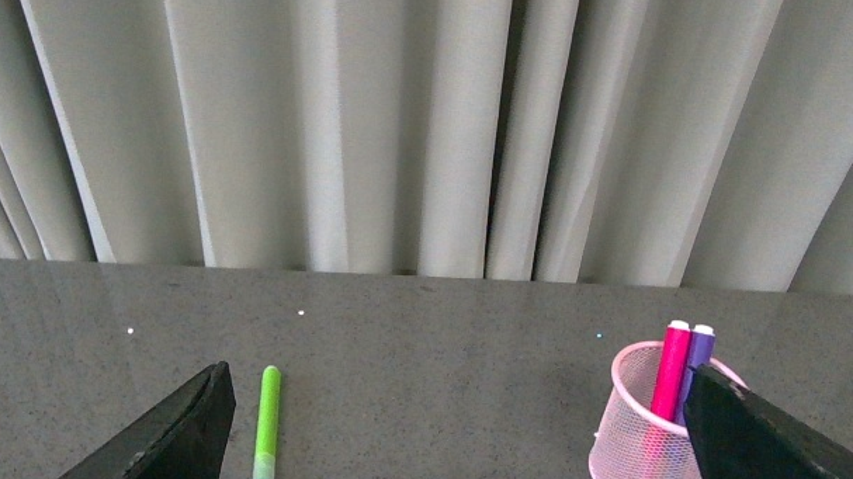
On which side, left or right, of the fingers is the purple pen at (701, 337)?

Right for the purple pen at (701, 337).

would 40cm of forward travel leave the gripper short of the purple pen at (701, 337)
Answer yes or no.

No.

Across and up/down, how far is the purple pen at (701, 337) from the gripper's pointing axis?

The gripper should go 18.4cm right and 14.9cm down.

